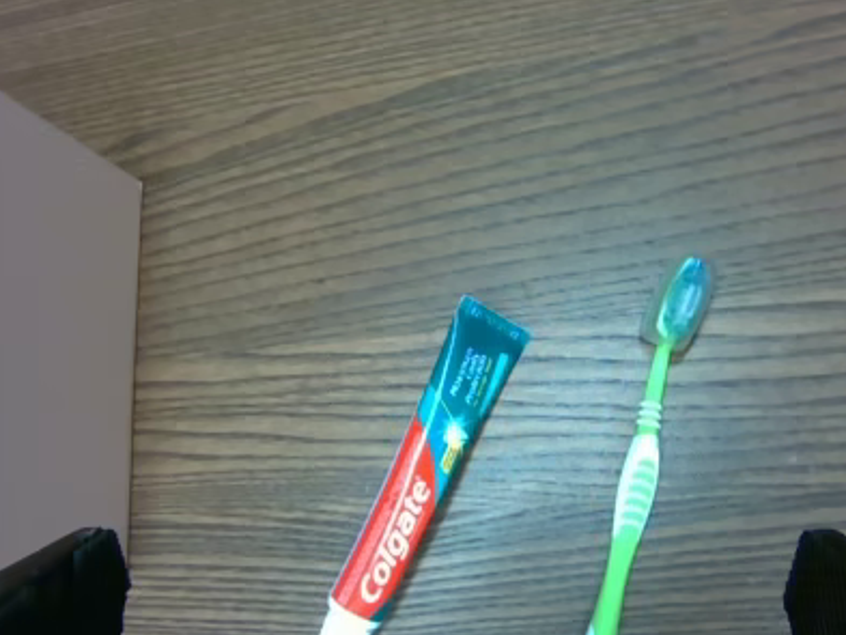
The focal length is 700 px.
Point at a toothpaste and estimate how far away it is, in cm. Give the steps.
Position in the image: (483, 347)
Endpoints: (385, 476), (439, 503)
Apparent span = √((439 - 385)² + (503 - 476)²) = 60 px
True span ≈ 2.2 cm
Depth = focal length × true span / apparent span = 700 × 2.2 / 60 = 25.7 cm
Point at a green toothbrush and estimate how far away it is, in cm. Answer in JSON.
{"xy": [674, 317], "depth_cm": 25.3}
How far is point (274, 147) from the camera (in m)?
0.333
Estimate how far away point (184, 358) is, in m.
0.315
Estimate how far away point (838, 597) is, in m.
0.082
